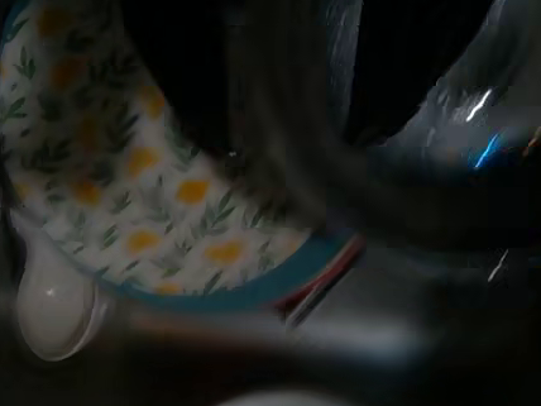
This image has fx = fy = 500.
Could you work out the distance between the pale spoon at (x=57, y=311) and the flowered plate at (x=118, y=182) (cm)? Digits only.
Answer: 11.3
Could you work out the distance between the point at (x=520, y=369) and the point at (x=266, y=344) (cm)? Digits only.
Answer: 14.9
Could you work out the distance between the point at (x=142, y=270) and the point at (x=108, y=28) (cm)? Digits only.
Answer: 13.2
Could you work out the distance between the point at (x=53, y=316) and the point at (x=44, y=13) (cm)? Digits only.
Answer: 18.9
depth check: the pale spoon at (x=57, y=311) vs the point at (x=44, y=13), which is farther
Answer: pale spoon at (x=57, y=311)
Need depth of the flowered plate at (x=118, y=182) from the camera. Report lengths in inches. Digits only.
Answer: 10.5
